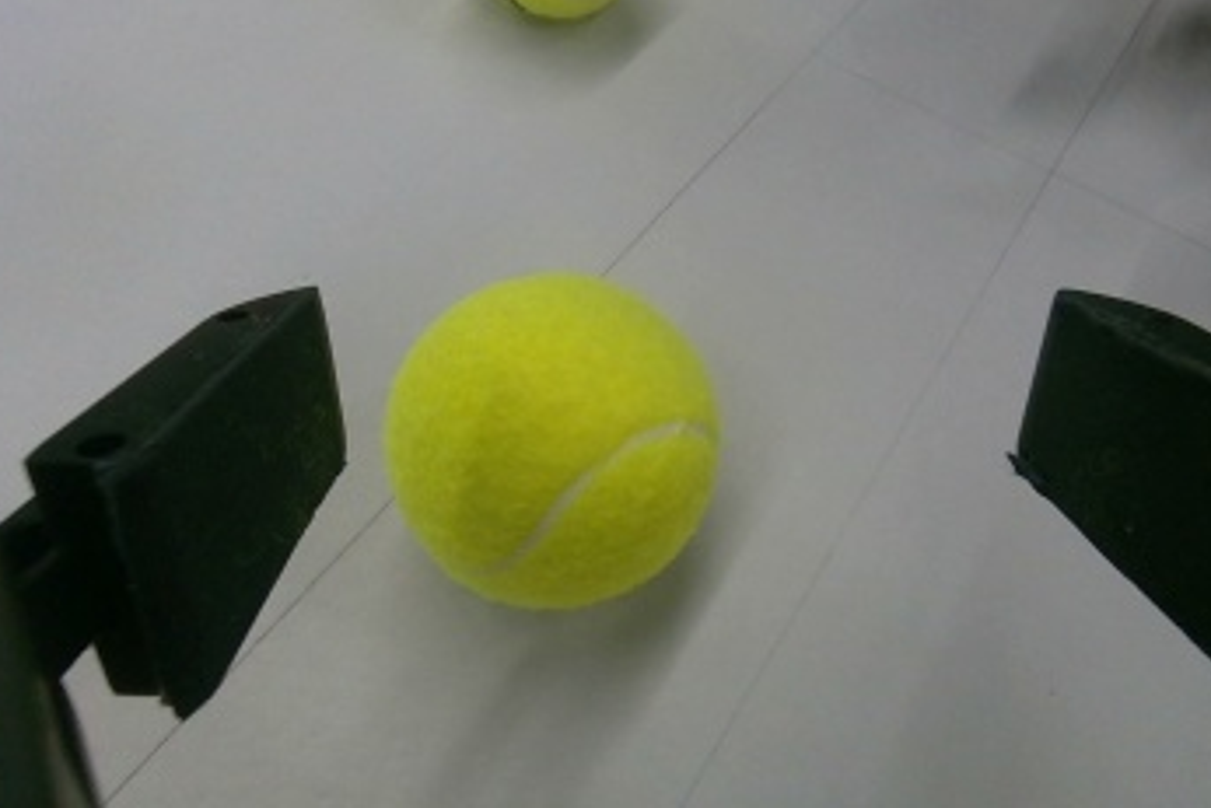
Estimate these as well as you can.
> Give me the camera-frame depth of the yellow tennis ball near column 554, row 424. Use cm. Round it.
12 centimetres
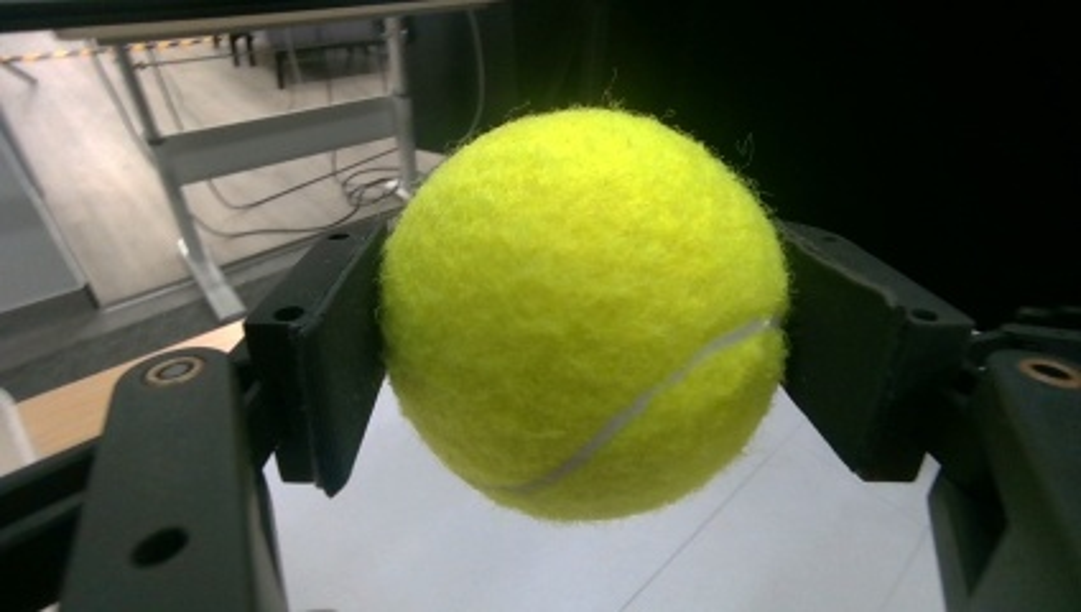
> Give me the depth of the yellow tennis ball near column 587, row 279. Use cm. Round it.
8 centimetres
